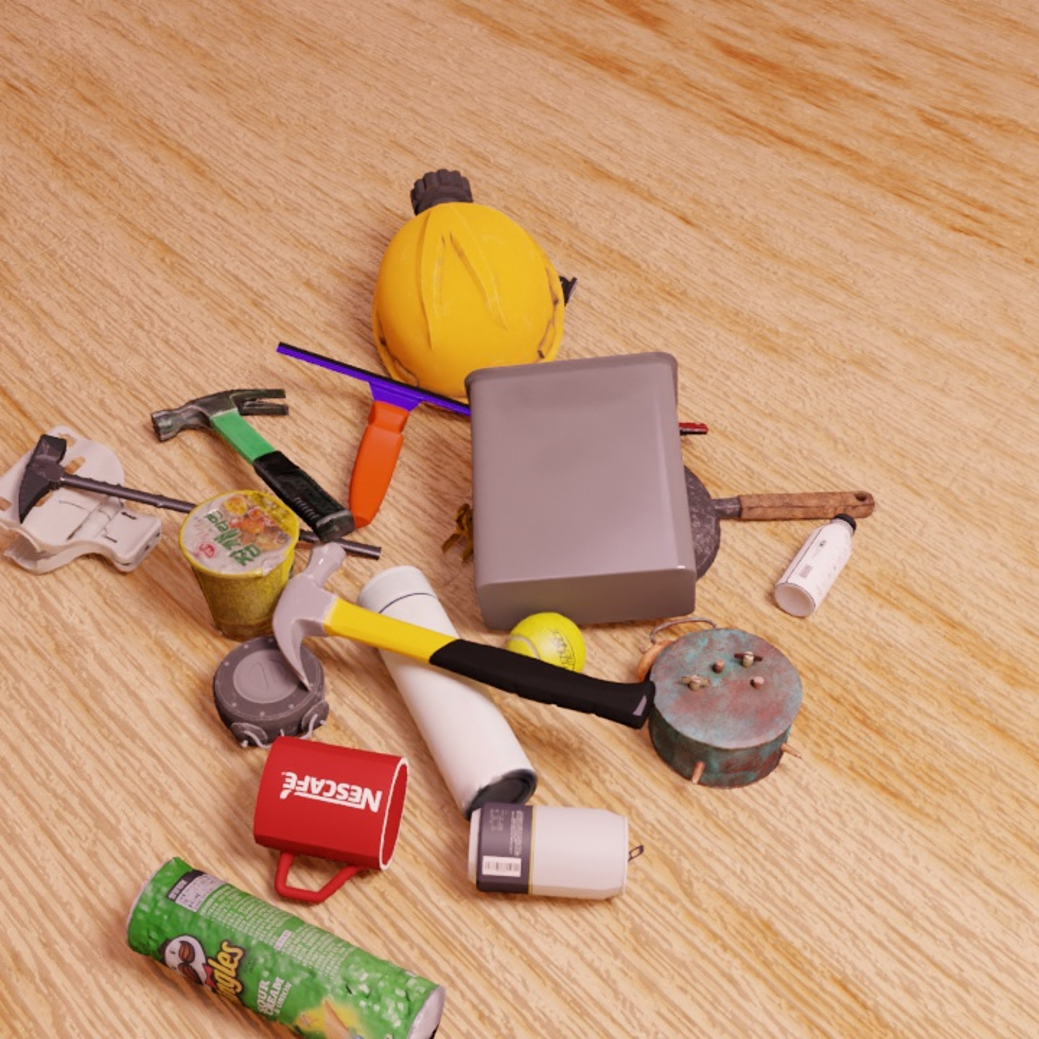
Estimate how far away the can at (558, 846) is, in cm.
97.8
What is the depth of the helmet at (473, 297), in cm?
135.8
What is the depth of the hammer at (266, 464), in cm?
122.7
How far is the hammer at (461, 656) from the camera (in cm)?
104.1
